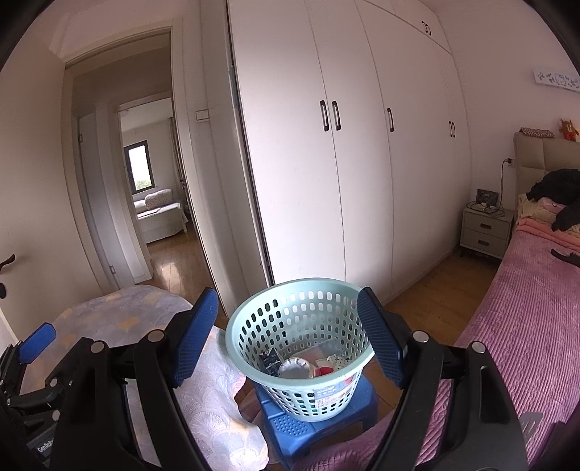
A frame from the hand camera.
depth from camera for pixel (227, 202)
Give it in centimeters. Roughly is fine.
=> around 119 cm
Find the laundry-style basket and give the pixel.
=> (300, 344)
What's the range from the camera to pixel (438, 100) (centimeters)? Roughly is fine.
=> around 109 cm
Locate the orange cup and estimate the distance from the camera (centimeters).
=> not in the image
